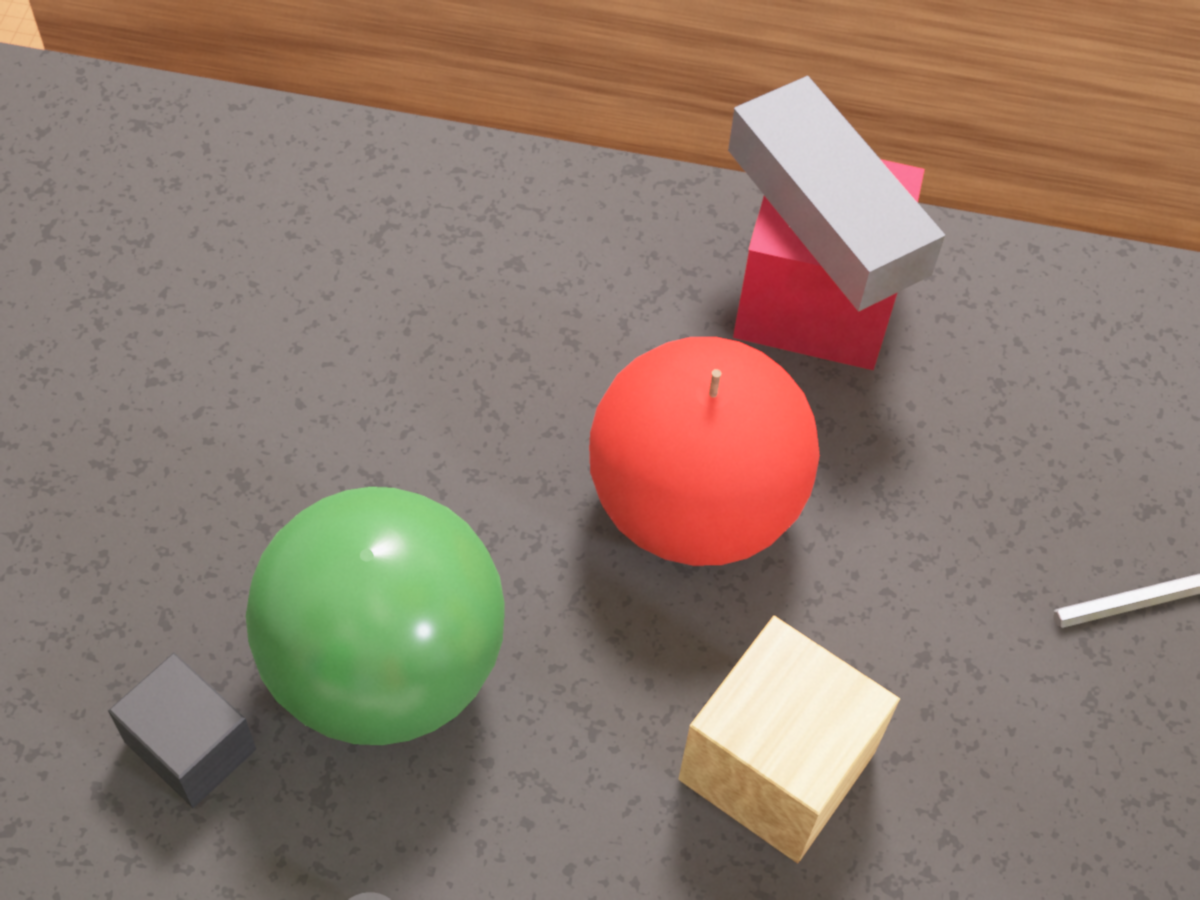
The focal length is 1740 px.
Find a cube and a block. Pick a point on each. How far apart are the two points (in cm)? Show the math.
Cube: pixel (785, 738), depth ≈ 44.7 cm
Block: pixel (183, 729), depth ≈ 45.9 cm
Offset across the image ≈ 15.7 cm
Depth offset = 45.9 - 44.7 = 1.2 cm
Total distance = sqrt(offset across the image^2 + depth offset^2) = sqrt(15.7^2 + 1.2^2) = 15.7 cm
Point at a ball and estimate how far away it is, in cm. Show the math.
Position in the image: (375, 616)
Edges: (284, 707), (466, 524)
Span in the image = sqrt((466 - 284)^2 + (707 - 524)^2) = 258 px
Real span ≈ 6.6 cm
Depth = focal length * real span / span in the image = 1740 * 6.6 / 258 = 44.5 cm
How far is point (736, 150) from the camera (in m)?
0.535
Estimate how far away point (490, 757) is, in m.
0.482
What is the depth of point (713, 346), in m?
0.489
